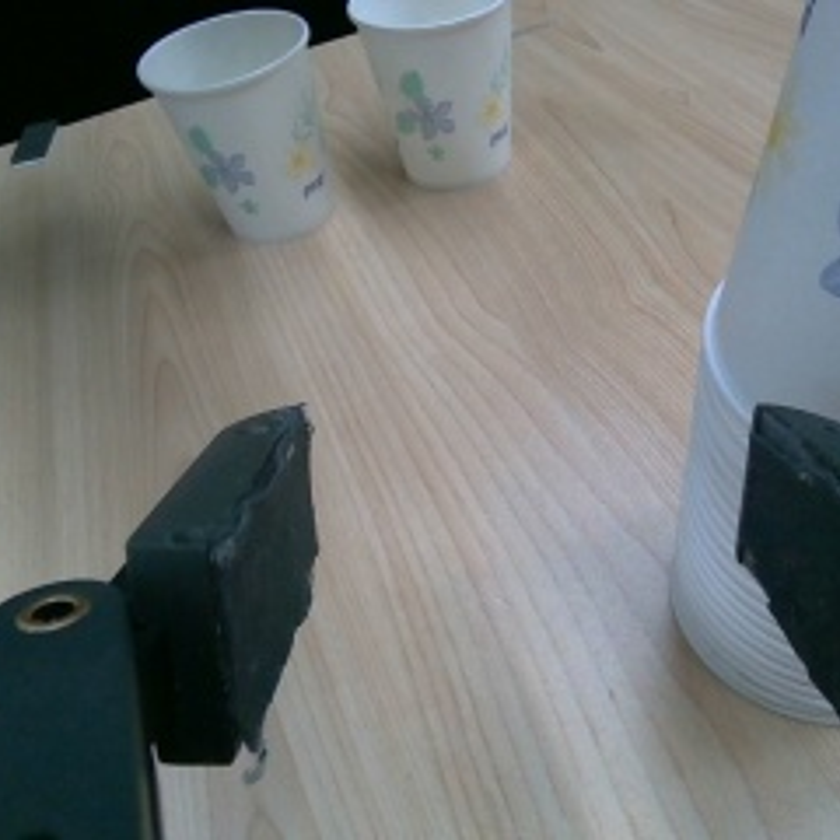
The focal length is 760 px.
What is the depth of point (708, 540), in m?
0.166
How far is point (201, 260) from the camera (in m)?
0.355
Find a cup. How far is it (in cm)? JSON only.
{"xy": [239, 96], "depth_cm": 29.8}
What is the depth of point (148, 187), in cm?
40.9
